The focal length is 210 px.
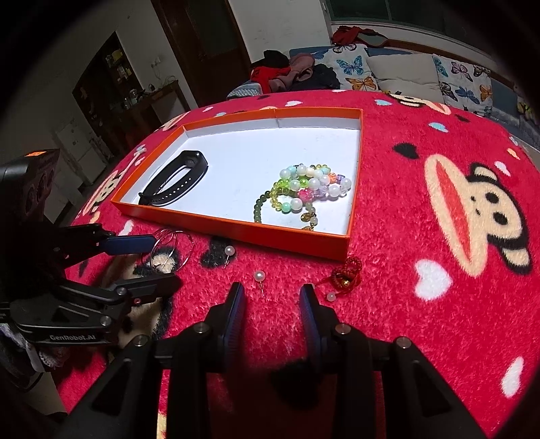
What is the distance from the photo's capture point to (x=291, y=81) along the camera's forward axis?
45.21 inches

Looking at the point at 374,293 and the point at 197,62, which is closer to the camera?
the point at 374,293

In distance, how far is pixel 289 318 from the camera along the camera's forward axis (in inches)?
4.79

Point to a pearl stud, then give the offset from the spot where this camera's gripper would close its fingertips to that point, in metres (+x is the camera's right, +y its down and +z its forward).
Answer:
(259, 276), offset (-0.009, -0.007, 0.013)

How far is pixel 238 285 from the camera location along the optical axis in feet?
0.387

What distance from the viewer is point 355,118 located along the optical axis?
0.211m

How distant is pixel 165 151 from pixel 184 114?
13.19 inches

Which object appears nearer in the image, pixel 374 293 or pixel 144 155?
pixel 374 293

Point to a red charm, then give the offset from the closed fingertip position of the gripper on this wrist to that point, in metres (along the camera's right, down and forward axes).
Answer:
(348, 274), offset (0.044, -0.013, -0.014)

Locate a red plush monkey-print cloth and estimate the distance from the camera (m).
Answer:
(439,304), 0.096 m

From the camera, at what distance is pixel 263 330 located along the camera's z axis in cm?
12.1

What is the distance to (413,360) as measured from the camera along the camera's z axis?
53mm

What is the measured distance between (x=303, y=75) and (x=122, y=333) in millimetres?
1609

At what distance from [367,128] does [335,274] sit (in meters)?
0.210

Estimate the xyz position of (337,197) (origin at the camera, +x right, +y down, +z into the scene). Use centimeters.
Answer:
(5.6, -3.0, 16.6)

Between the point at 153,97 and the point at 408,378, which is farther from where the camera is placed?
the point at 153,97

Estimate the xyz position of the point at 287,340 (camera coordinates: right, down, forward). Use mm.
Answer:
(10, 65, 114)

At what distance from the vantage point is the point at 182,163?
0.258 metres

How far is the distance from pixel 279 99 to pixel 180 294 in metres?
0.400

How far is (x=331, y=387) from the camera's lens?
89 mm
